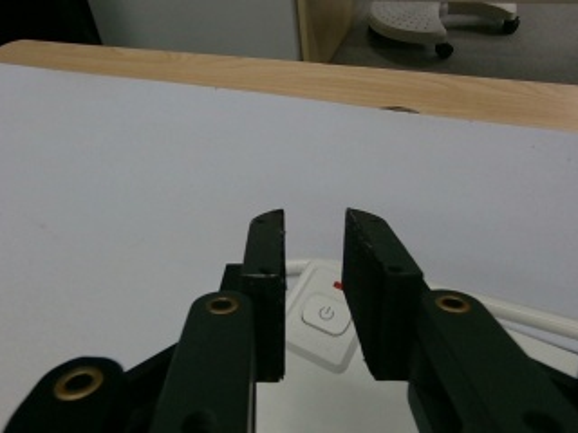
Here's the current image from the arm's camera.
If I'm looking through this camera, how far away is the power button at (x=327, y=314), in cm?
15.1 centimeters.
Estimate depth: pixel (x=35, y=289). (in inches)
8.1 inches.
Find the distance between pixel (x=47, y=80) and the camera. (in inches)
15.1 inches.
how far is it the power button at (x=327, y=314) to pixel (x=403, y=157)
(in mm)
136 millimeters.
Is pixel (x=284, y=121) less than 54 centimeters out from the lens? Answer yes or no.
Yes.
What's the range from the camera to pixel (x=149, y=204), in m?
0.243 meters.
